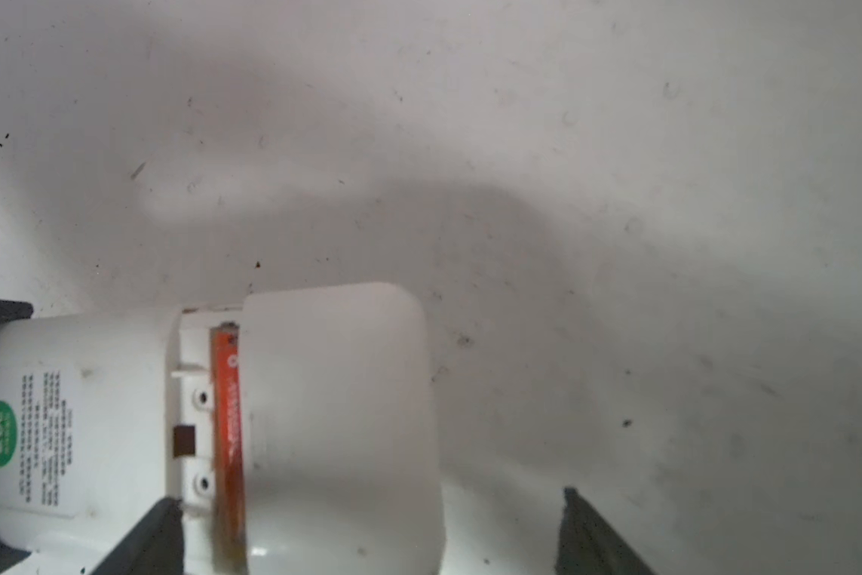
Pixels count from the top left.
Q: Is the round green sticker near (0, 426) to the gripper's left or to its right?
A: Left.
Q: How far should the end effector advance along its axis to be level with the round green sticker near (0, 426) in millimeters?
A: ~32 millimeters.
